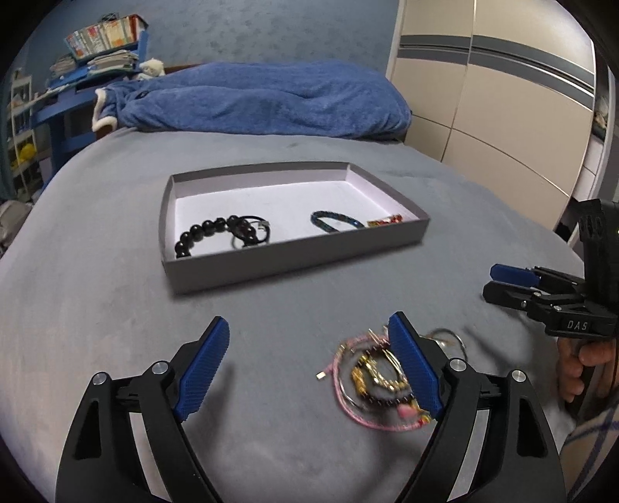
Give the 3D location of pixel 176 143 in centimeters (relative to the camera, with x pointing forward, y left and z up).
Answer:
(54.4, 37.8, 31.7)

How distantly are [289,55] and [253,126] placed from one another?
1067 millimetres

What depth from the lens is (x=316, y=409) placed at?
0.119 m

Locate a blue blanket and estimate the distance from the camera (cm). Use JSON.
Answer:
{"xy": [252, 101], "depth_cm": 76.3}

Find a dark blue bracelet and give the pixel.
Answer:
(335, 221)

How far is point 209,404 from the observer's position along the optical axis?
109 mm

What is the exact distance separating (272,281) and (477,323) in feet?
0.664

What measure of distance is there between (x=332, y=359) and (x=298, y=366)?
2.4 centimetres

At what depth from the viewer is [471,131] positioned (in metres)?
1.069

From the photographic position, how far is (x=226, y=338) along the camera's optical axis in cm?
10.9

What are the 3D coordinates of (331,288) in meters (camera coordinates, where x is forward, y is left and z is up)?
(0.202, -0.019, -0.028)

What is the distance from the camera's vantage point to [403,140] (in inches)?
46.33

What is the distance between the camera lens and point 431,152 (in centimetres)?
143.2

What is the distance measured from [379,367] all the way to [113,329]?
19.8 centimetres

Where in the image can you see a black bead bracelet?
(217, 232)

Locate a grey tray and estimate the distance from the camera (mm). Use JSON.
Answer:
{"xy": [294, 258], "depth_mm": 199}

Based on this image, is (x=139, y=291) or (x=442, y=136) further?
(x=442, y=136)

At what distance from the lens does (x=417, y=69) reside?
128.8 centimetres

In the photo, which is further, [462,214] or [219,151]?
[219,151]

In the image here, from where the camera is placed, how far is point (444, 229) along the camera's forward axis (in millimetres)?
339

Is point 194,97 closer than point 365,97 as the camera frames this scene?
Yes
